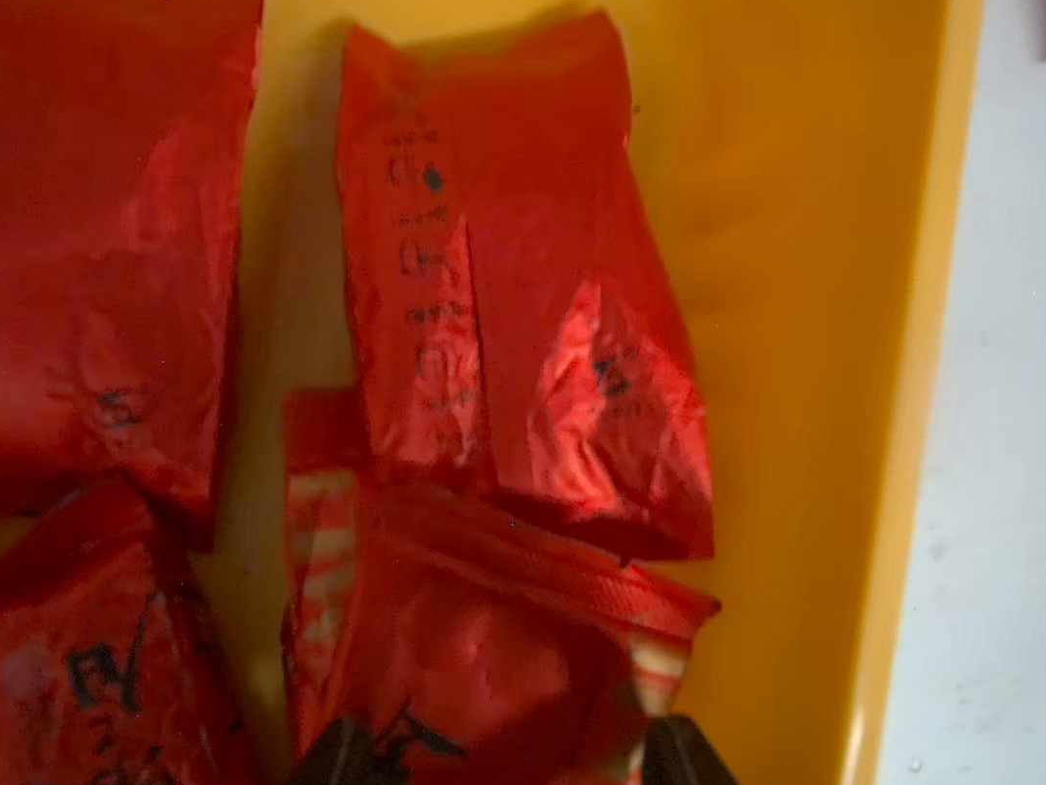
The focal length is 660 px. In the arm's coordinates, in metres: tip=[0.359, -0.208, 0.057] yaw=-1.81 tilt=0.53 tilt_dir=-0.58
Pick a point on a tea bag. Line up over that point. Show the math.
Tea bag: pixel (480, 662)
Going straight down, the gripper lands at: (513, 741)
Gap right in the image ≈ -0.005 m
Gap up in the image ≈ 0.012 m
Image right, in the arm's axes = (cos(yaw), sin(yaw)) = (cos(-1.81), sin(-1.81)) = (-0.237, -0.972)
Image up, in the arm's axes = (-sin(yaw), cos(yaw)) = (0.972, -0.237)
Move = gap right * image right + gap up * image up = -0.005 * (-0.237, -0.972) + 0.012 * (0.972, -0.237) = (0.013, 0.002) m
New position = tip + move = (0.359, -0.208) + (0.013, 0.002) = (0.372, -0.206) m
Length of the move = sqrt(0.013^2 + 0.002^2) = 0.013 m
Lined up already (within 0.02 m)? 0.013 < 0.02, so yes
